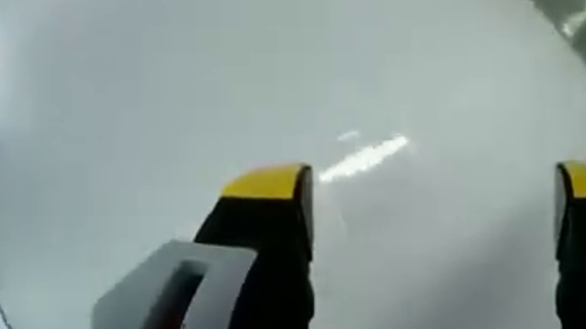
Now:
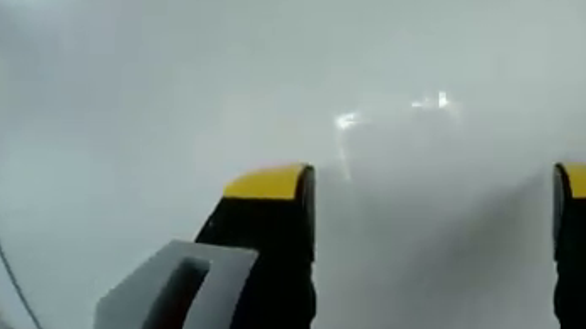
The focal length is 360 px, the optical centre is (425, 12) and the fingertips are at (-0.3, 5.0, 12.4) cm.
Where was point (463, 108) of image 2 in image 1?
[415, 141]
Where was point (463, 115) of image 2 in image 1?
[417, 148]
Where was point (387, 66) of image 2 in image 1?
[341, 119]
